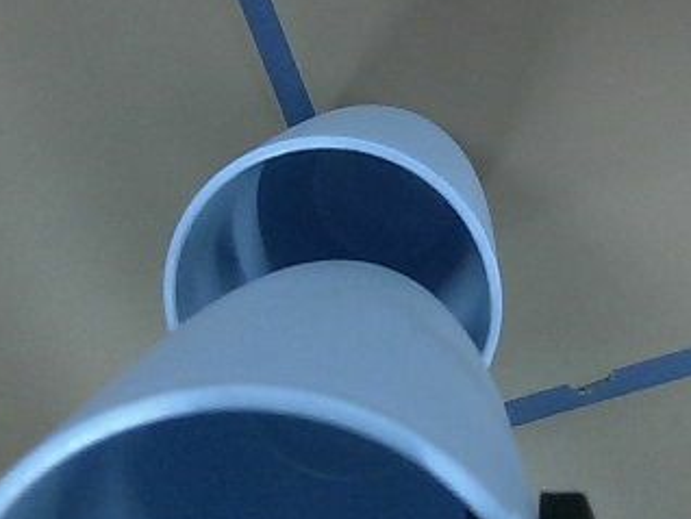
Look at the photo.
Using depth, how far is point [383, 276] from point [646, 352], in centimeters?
~14.2 cm
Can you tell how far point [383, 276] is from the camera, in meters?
~0.230 m
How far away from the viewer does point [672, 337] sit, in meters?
~0.331 m
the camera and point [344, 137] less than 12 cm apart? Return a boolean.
False
